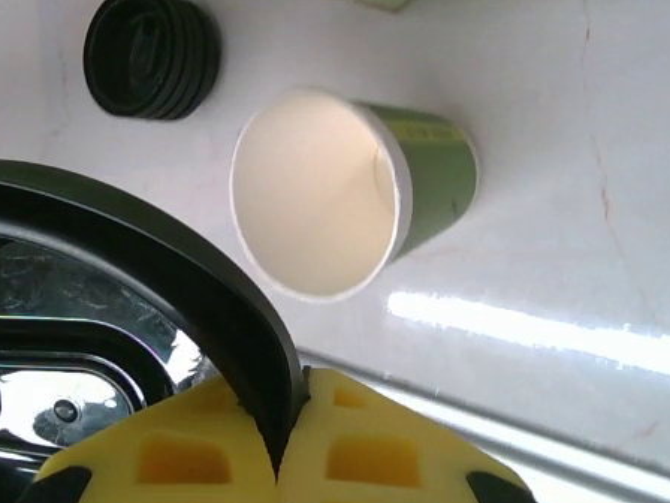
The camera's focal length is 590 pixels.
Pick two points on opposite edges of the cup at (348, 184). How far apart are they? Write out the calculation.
True span ≈ 8.1 cm
Edges: (286, 96), (399, 255)
Span in pixels = √((399 − 286)² + (255 − 96)²) = 195 px
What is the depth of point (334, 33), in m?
0.353
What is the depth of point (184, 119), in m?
0.453
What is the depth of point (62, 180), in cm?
7.9
